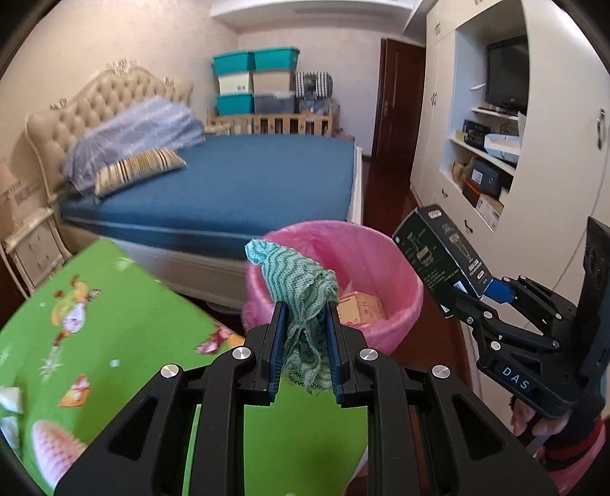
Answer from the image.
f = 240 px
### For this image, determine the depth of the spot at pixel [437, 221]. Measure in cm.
17cm.

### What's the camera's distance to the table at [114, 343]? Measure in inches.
8in.

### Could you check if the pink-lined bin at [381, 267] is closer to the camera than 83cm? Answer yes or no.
Yes.

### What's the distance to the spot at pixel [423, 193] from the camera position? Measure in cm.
199cm.

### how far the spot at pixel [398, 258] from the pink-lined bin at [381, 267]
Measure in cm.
4cm.

